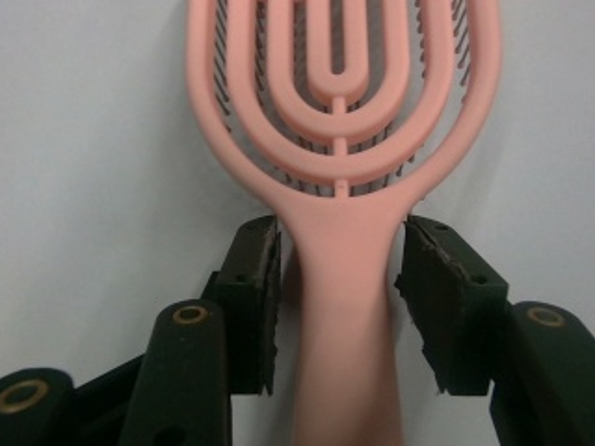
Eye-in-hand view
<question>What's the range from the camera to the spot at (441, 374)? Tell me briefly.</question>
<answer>Around 7.6 cm.</answer>
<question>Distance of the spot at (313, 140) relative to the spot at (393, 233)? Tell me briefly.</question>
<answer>That's roughly 3.0 cm.</answer>
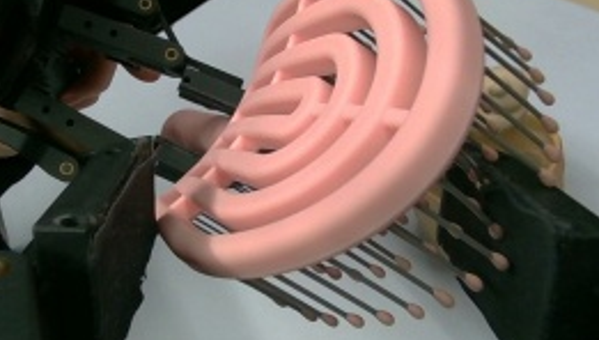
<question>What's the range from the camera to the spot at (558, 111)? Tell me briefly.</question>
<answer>Around 36.3 cm.</answer>
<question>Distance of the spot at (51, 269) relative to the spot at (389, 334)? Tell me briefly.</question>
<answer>That's roughly 26.8 cm.</answer>
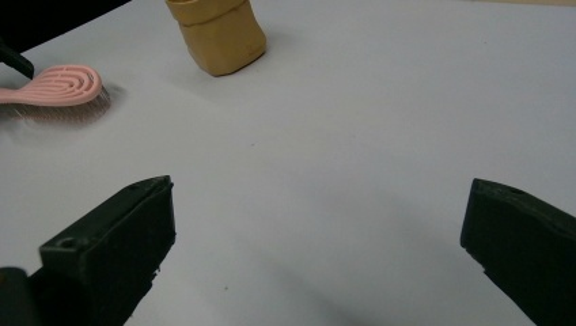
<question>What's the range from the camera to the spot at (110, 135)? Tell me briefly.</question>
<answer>Around 28.6 cm.</answer>
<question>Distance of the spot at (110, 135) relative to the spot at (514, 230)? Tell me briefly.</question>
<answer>That's roughly 31.6 cm.</answer>
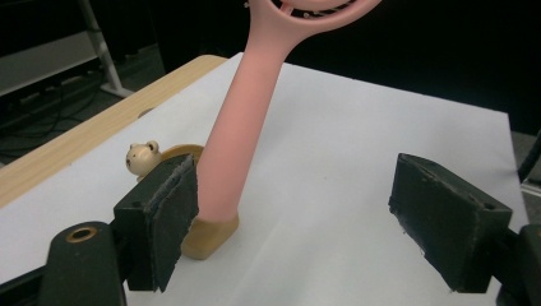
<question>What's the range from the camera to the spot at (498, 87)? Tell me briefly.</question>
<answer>Around 73.9 cm.</answer>
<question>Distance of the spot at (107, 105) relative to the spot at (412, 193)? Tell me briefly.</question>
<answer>That's roughly 194.6 cm.</answer>
